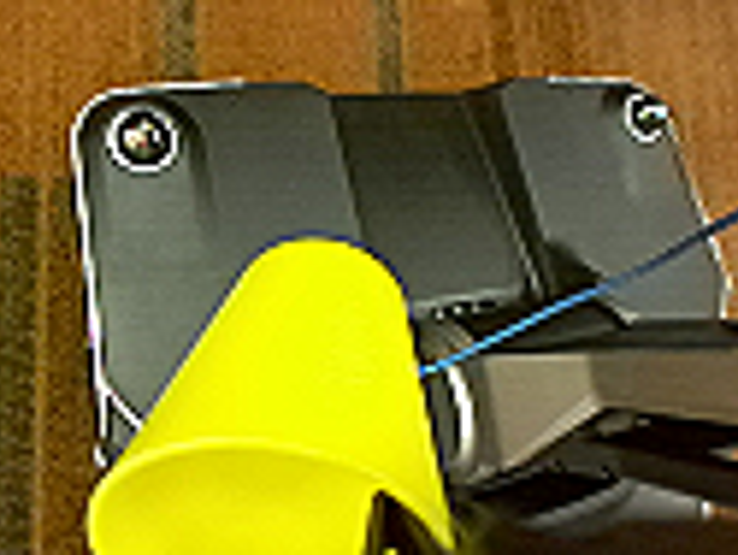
The yellow bowl at column 280, row 428 and the spot at column 8, row 428 sit about 66.7 cm from each other.
The Euclidean distance from the spot at column 44, row 280 to the spot at column 581, row 345 measures 61.4 cm.
The yellow bowl at column 280, row 428 has a depth from the camera of 10.8 cm.
From where the picture was taken, the spot at column 581, row 345 is about 32.1 cm away.
